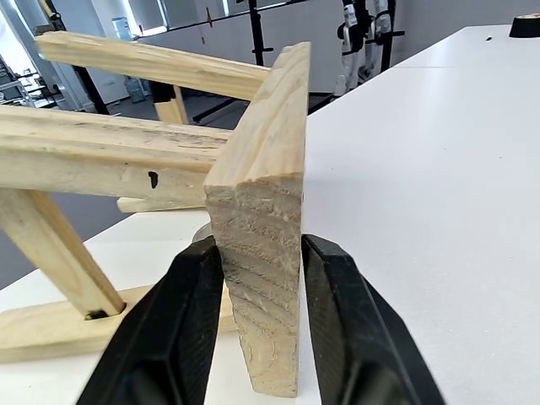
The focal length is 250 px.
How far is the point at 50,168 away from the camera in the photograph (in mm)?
88

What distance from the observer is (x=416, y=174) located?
295 millimetres

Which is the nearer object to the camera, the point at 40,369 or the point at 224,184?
the point at 224,184

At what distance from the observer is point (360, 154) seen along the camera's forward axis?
35.1cm

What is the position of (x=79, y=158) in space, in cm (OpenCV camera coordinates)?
(-6.4, -2.1, 8.7)

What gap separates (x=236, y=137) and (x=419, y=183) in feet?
0.853

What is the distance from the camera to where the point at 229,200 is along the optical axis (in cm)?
7.3

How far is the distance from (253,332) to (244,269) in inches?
1.33

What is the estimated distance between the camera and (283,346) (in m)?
0.110

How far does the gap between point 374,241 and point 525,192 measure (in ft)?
0.524

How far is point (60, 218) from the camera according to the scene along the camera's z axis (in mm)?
131

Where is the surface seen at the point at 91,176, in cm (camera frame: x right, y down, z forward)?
(-6.2, -1.6, 8.9)

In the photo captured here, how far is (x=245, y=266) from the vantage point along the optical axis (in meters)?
0.087

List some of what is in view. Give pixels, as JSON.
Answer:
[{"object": "short slanted crossbar", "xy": [48, 249]}]

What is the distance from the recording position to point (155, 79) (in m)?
0.229

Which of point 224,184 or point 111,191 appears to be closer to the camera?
point 224,184

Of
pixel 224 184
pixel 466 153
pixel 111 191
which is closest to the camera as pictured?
pixel 224 184

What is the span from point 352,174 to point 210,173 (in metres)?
0.272
